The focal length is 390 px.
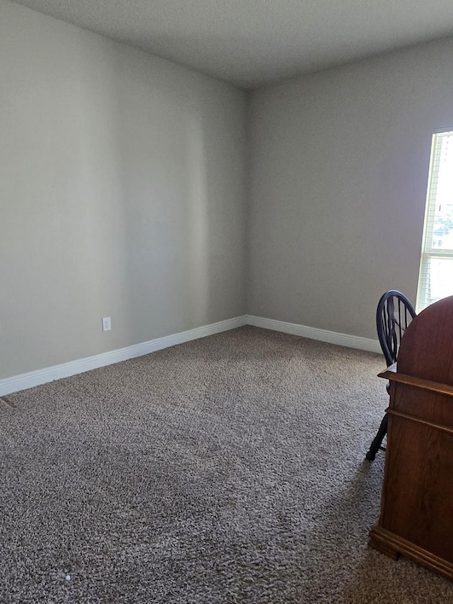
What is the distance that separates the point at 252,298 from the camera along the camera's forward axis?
459cm

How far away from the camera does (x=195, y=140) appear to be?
381 cm

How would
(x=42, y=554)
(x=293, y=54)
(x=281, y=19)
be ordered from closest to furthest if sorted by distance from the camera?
(x=42, y=554) < (x=281, y=19) < (x=293, y=54)

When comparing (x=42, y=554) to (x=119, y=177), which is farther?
(x=119, y=177)

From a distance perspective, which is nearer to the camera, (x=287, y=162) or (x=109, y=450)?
(x=109, y=450)

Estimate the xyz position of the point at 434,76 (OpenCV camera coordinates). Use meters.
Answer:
(1.63, -1.76, 3.01)

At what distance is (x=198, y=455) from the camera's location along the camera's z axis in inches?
82.1

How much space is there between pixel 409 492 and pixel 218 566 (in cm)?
73

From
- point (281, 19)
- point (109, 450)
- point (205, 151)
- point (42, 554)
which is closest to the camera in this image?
point (42, 554)

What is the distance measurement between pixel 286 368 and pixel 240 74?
279 centimetres

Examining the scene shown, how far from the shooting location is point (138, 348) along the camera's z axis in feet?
11.9

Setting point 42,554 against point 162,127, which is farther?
point 162,127

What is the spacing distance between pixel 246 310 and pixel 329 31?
281 centimetres

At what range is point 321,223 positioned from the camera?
3.87 m

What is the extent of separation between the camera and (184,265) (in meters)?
3.92

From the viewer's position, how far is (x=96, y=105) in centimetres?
309

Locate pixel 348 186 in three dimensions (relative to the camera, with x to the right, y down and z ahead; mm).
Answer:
(1141, -1077, 3624)

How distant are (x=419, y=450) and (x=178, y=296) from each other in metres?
2.90

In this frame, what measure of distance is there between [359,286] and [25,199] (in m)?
2.88

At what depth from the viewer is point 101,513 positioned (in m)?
1.68

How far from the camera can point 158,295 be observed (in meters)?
3.74

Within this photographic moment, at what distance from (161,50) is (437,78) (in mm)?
2207

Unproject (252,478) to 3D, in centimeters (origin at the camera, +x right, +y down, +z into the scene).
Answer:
(13, 86, 189)
